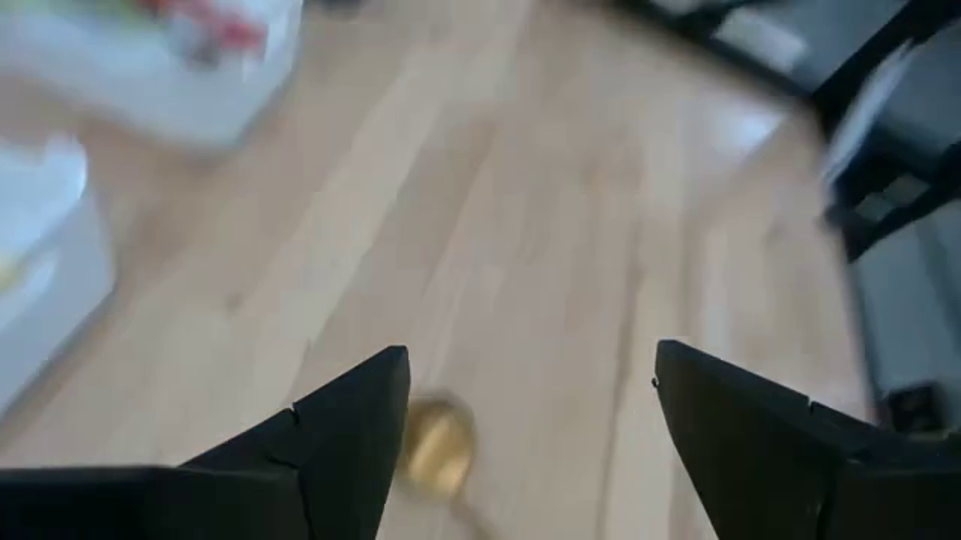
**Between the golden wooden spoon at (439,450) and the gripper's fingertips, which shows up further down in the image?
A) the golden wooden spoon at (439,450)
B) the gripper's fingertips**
A) the golden wooden spoon at (439,450)

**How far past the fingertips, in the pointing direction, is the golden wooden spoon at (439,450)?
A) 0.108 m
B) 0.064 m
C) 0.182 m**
A) 0.108 m

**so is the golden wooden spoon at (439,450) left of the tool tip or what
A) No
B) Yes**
B) Yes

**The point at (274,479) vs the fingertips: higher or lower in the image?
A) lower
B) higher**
A) lower

